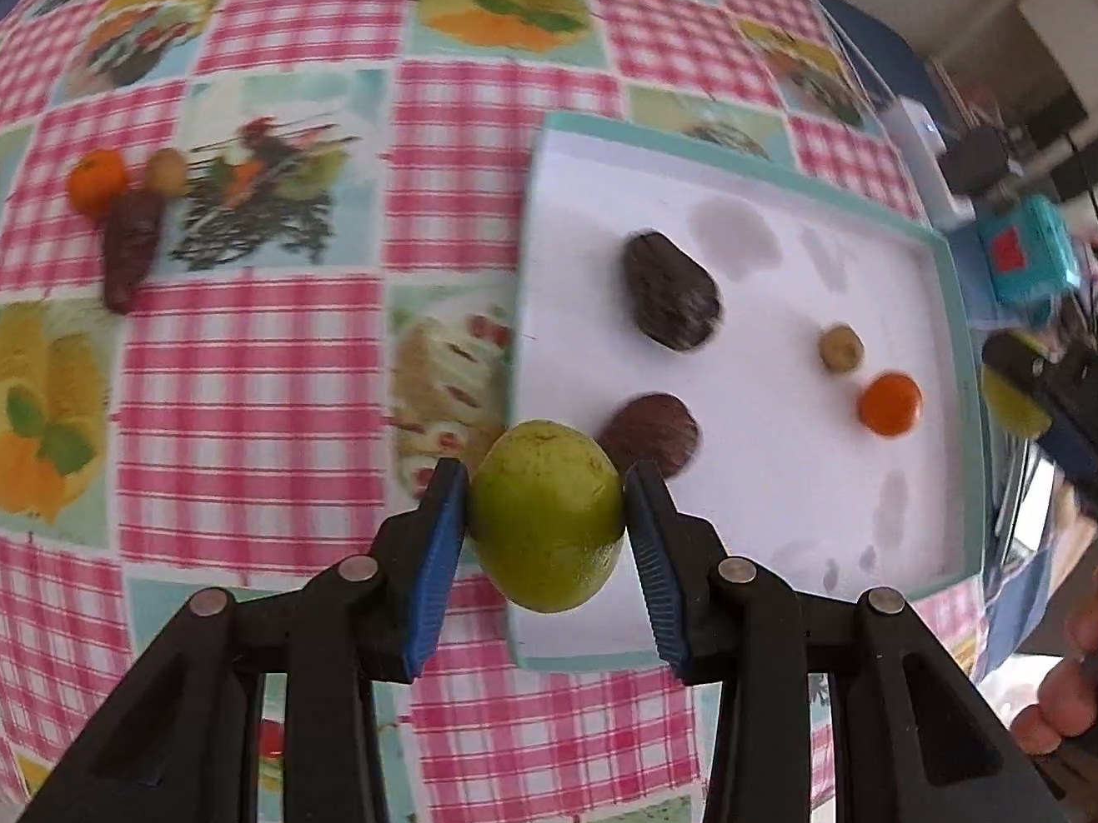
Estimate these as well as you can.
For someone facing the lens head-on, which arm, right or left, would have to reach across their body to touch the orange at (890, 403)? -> right
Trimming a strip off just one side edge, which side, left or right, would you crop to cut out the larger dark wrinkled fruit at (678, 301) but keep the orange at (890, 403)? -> left
